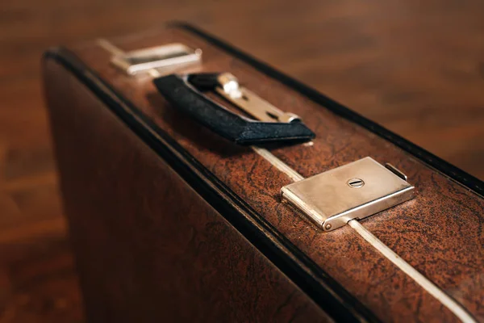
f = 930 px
Judging from the image, the metal hardware seen at x=348, y=192 is about 0.06 m long.
